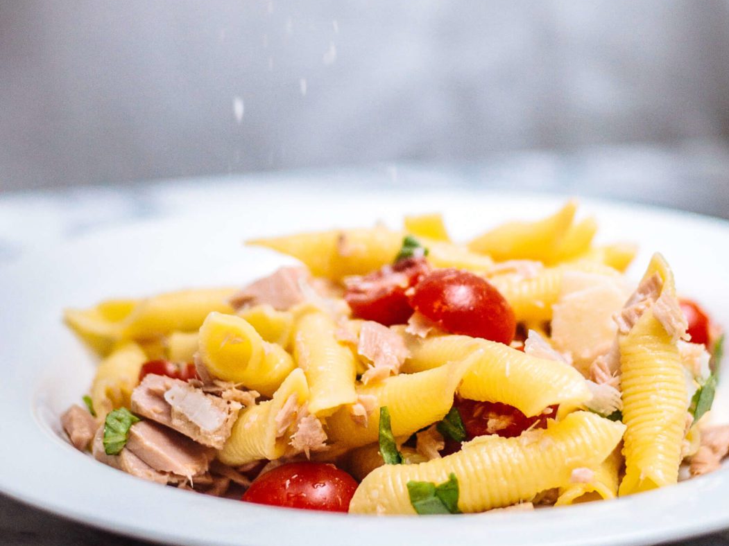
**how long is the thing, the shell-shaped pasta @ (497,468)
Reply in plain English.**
I'd guess 0.058m.

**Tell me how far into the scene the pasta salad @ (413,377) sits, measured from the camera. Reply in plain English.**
I'd say 0.455m.

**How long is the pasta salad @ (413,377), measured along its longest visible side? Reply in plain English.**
Looks like 0.146m.

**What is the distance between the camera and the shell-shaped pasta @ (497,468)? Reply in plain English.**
It's 0.434m away.

